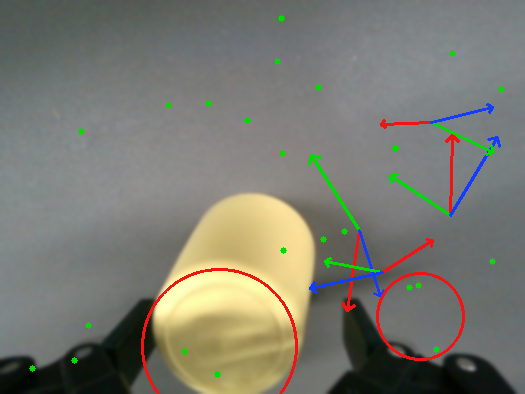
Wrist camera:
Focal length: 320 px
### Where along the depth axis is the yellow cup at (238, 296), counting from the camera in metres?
0.110 metres

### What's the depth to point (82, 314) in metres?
0.207 metres

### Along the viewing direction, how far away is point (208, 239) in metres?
0.137 metres

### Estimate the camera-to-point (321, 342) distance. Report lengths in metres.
0.203 metres

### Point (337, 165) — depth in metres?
0.183 metres

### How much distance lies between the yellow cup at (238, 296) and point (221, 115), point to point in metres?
0.108 metres

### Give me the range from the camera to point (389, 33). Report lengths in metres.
0.169 metres

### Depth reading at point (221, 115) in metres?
0.180 metres

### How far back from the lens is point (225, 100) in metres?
0.179 metres

